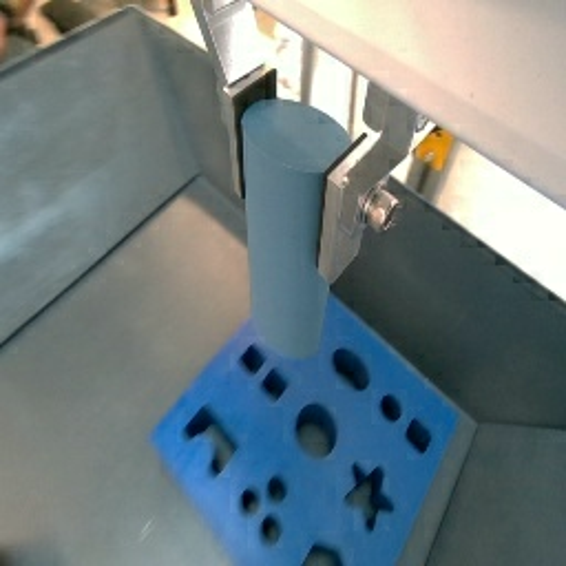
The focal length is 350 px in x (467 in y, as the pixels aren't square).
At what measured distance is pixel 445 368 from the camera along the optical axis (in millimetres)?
409

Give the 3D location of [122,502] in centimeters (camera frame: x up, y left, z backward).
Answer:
(-17.4, 16.2, -36.0)

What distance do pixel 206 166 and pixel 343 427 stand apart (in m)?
0.375

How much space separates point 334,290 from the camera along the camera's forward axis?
0.477m

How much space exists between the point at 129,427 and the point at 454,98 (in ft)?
1.361

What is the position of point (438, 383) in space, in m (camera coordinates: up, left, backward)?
(-0.093, -0.199, -0.422)

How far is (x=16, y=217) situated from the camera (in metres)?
0.440

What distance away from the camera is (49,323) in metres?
0.450

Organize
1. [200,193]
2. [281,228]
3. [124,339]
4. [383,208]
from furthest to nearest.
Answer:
1. [200,193]
2. [124,339]
3. [281,228]
4. [383,208]

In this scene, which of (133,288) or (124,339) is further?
(133,288)

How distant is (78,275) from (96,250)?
35 millimetres

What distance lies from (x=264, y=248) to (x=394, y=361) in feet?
0.953

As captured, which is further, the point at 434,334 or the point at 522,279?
the point at 434,334

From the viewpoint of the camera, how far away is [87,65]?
48.5 centimetres

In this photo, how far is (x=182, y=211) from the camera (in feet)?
1.775

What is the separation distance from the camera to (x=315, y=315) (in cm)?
16.5

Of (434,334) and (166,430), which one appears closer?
(166,430)

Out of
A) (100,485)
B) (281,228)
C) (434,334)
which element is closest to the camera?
(281,228)

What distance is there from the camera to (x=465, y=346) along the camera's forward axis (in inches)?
15.17

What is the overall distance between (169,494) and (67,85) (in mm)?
426

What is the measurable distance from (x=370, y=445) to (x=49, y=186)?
47.0cm

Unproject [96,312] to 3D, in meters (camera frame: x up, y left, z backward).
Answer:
(-0.030, 0.241, -0.459)

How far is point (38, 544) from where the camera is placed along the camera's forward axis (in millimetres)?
342
